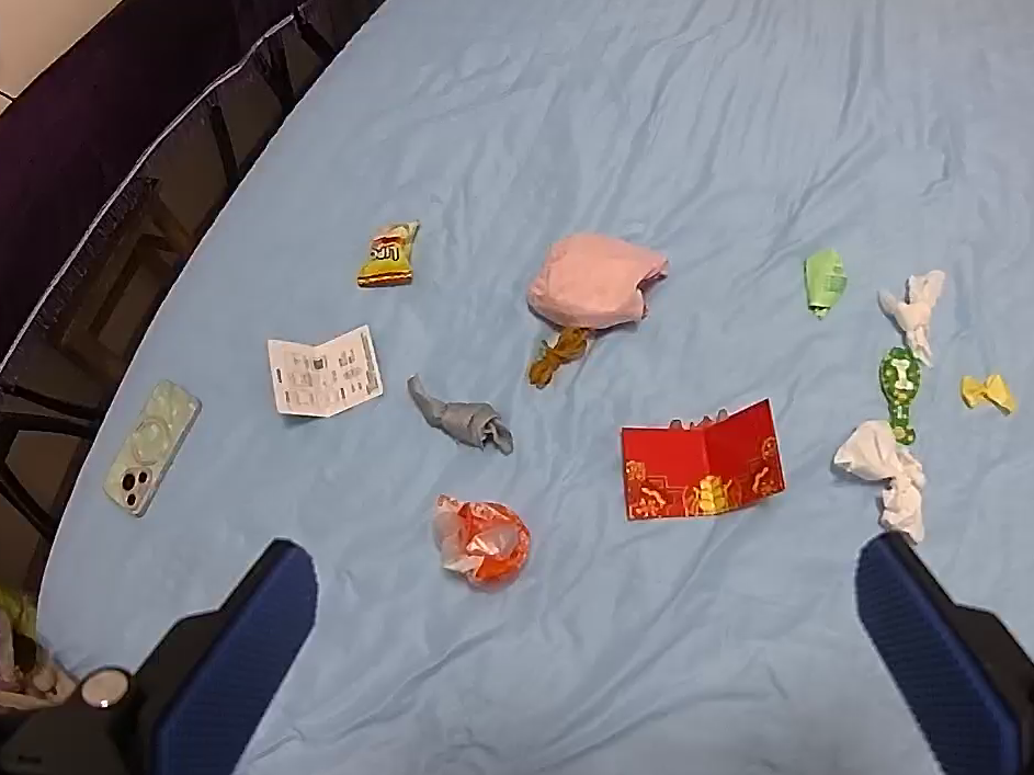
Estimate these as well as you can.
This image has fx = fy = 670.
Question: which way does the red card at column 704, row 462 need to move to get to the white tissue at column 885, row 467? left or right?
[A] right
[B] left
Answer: [A]

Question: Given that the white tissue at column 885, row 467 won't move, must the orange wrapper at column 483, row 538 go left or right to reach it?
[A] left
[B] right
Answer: [B]

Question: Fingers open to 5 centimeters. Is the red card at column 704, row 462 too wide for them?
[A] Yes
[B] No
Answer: [A]

